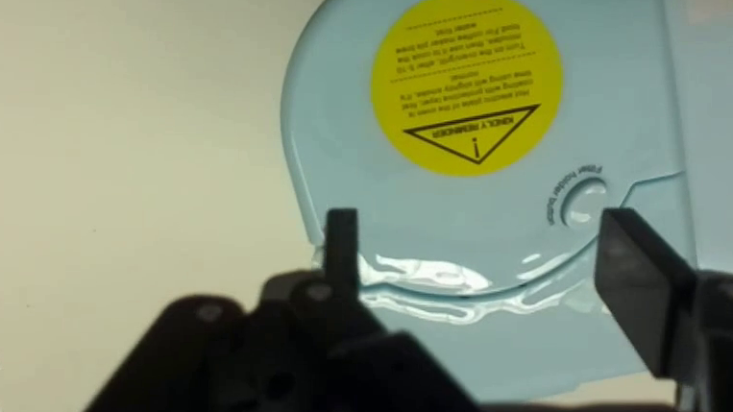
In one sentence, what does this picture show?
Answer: A black gripper is held over a pale blue plastic appliance with a round yellow reminder sticker on it.
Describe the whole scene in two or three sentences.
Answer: A glossy pale blue appliance with curved edges sits against a plain cream surface. It carries a round yellow sticker with a warning triangle and upside-down text, and a round button labelled as a filter holder button. The blurry black fingers of a gripper reach in from the bottom of the view.
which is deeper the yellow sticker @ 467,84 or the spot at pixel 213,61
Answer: The farther one is the spot at pixel 213,61.
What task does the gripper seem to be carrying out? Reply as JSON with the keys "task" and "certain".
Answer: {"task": "reaching towards a pale blue appliance, perhaps to operate or handle it", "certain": false}
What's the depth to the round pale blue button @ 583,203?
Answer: Around 252 mm.
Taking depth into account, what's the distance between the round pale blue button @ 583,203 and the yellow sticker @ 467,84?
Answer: About 60 mm.
